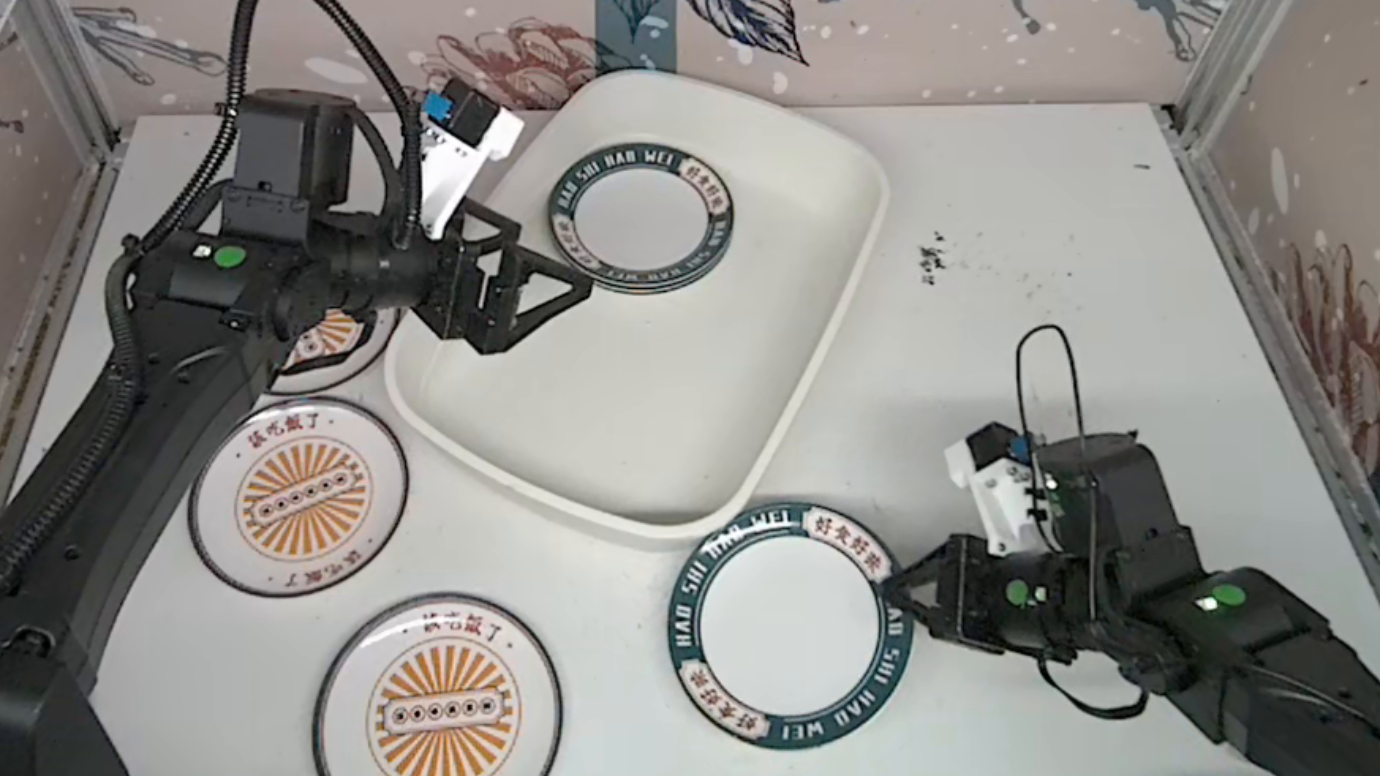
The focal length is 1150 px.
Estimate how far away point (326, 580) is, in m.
0.90
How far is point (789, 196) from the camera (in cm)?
112.3
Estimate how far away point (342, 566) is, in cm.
90.8
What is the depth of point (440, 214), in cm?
69.1
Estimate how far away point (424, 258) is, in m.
0.69
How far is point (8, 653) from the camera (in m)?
0.42
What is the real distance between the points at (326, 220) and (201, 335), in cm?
14.3
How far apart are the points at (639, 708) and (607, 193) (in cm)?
49.0
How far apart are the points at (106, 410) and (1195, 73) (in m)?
1.14
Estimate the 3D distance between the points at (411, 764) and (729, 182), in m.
0.60
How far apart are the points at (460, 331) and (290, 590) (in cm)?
33.9
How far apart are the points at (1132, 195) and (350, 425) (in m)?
0.82
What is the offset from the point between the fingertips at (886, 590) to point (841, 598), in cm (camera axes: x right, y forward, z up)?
-3.0, 0.8, -0.8
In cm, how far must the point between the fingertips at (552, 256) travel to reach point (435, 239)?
10.4
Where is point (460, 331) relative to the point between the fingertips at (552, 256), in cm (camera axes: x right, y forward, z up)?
-5.3, -8.0, -4.2
